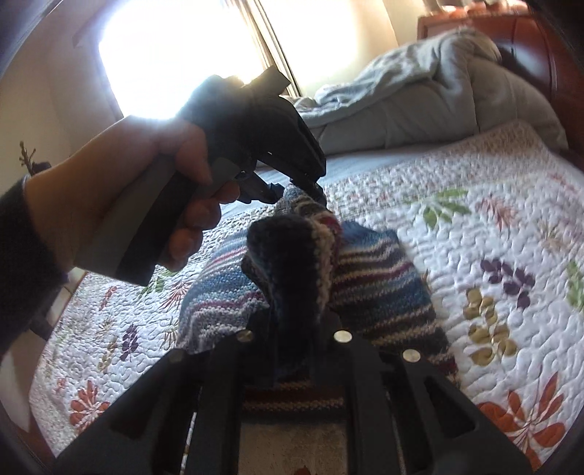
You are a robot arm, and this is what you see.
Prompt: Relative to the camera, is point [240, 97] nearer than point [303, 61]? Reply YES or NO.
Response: YES

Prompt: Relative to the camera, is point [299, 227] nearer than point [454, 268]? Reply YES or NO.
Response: YES

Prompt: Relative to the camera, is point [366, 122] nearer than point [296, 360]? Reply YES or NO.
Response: NO

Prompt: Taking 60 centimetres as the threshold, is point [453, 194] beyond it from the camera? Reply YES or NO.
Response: NO

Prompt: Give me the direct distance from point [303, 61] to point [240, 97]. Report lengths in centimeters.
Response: It comes to 172.0 centimetres.

